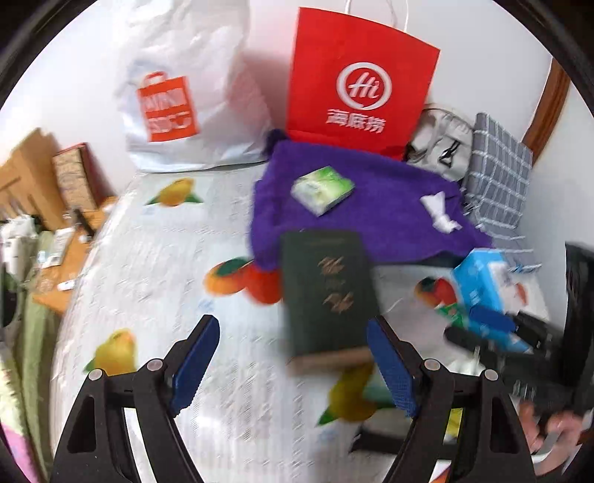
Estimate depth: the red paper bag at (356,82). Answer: 25.9 centimetres
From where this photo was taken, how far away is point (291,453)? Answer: 14.7 centimetres
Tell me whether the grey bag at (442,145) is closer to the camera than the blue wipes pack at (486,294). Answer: no
